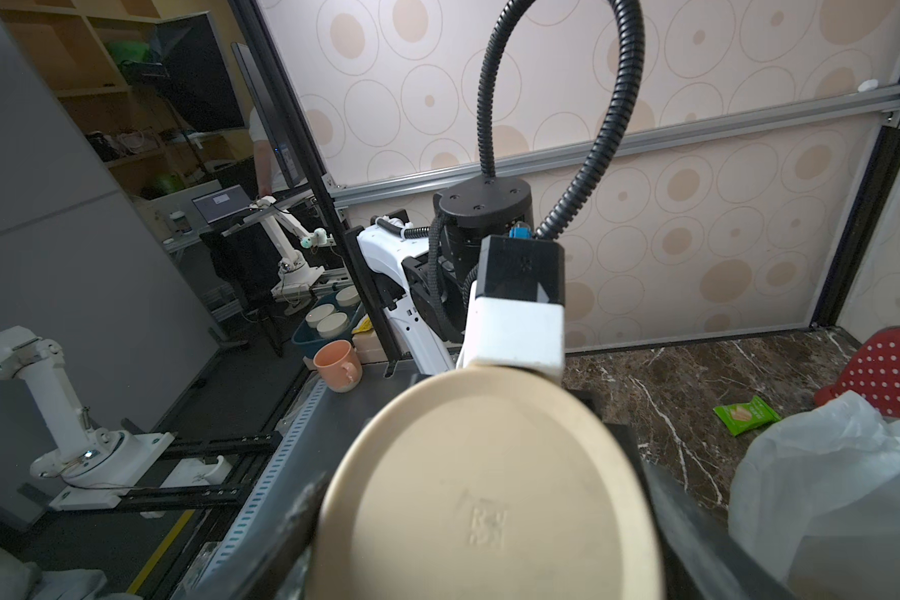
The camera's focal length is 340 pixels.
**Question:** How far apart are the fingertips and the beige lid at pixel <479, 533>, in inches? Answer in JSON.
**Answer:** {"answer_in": 1.1}

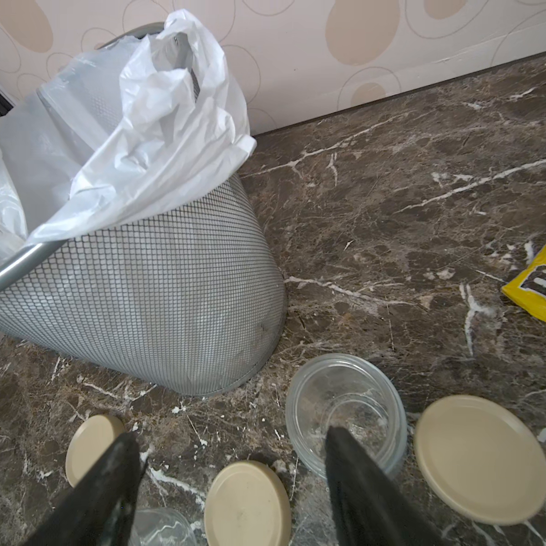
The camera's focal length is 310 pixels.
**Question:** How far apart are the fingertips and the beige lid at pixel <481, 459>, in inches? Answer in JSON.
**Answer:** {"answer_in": 9.8}

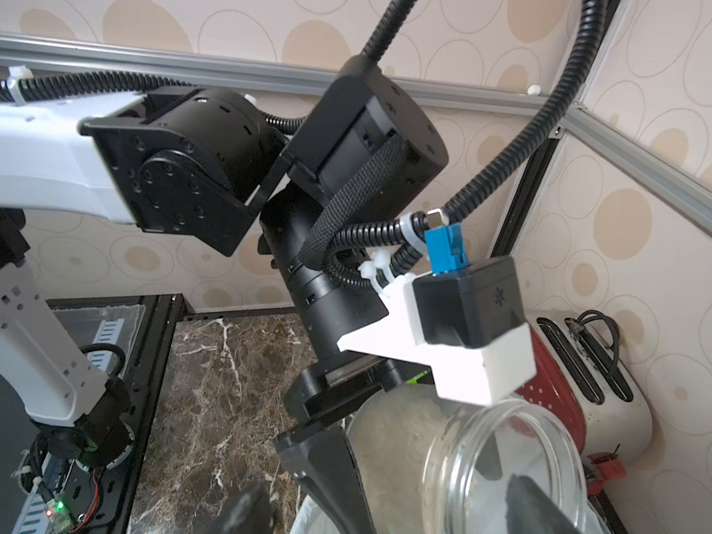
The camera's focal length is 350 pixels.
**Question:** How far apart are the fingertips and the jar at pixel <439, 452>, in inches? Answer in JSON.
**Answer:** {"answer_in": 1.8}

